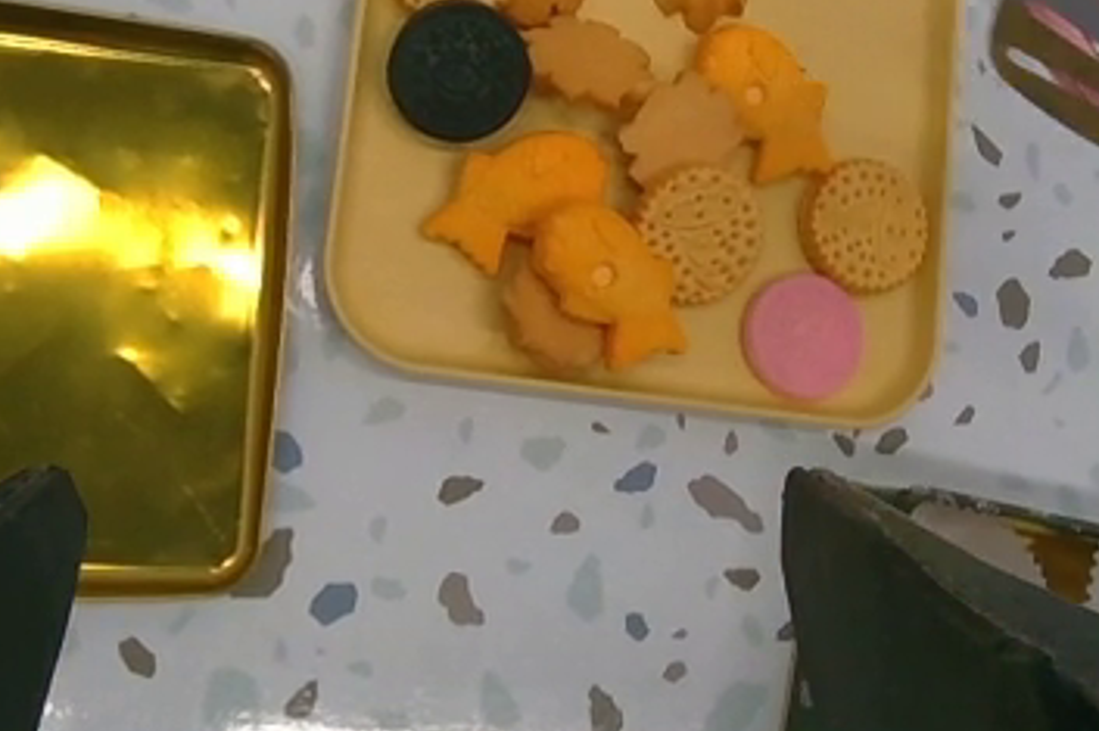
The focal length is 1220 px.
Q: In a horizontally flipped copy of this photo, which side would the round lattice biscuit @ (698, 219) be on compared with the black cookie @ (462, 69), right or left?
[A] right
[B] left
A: B
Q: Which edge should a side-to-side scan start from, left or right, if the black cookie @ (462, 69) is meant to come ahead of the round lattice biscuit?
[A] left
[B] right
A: A
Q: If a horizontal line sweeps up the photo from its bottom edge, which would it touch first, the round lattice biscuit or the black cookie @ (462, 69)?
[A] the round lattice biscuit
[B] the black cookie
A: A
